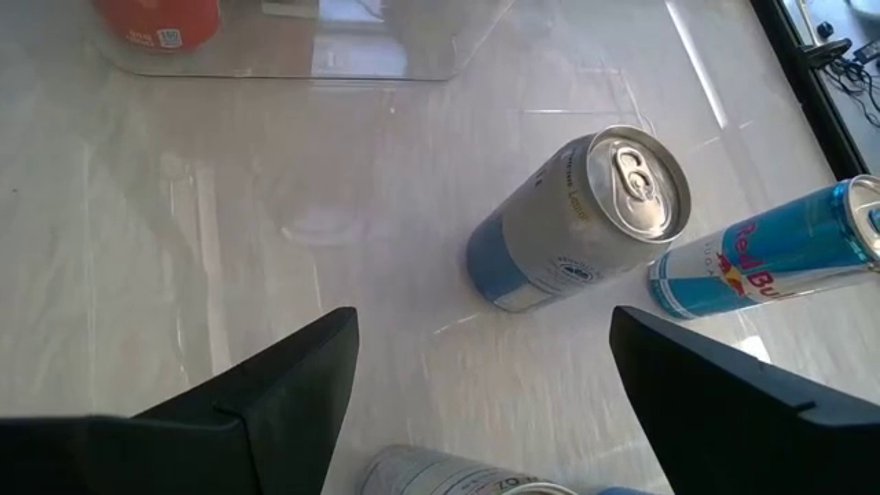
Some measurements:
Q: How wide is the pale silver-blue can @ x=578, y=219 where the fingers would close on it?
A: about 6.0 centimetres
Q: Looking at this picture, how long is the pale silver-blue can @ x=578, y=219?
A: about 12.7 centimetres
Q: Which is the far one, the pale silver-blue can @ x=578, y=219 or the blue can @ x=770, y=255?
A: the blue can
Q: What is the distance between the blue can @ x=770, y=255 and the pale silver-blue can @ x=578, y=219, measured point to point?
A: about 14.2 centimetres
